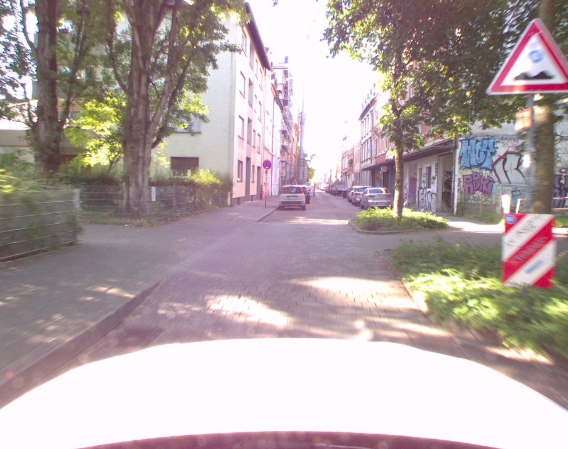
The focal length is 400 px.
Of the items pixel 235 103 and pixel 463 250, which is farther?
pixel 235 103

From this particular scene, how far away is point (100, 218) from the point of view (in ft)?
41.3

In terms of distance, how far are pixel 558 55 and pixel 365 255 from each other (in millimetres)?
4719

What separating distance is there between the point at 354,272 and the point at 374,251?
211 cm

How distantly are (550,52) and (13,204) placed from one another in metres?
7.55

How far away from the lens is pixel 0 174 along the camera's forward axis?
606 centimetres

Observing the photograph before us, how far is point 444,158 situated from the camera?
23.7 metres

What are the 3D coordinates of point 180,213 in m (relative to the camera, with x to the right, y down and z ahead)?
(-3.75, -0.41, 14.40)

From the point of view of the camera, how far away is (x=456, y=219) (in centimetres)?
1827

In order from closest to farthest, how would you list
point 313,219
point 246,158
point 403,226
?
point 403,226 < point 313,219 < point 246,158

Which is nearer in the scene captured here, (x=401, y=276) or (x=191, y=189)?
(x=401, y=276)

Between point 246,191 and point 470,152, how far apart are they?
15868 millimetres

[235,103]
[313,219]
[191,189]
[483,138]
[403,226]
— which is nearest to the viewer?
[403,226]

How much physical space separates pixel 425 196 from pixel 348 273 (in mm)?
21688

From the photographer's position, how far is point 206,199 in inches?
711

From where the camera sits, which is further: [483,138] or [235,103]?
[235,103]

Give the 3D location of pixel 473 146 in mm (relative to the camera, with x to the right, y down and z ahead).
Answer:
(9534, -3926, 20406)

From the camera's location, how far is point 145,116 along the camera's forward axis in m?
13.1

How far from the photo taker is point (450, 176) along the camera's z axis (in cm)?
2382

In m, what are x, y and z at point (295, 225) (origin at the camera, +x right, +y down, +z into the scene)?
(0.35, 0.01, 13.97)

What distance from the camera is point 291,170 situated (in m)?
58.3

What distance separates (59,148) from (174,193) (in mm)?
4496

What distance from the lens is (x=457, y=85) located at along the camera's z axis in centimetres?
843
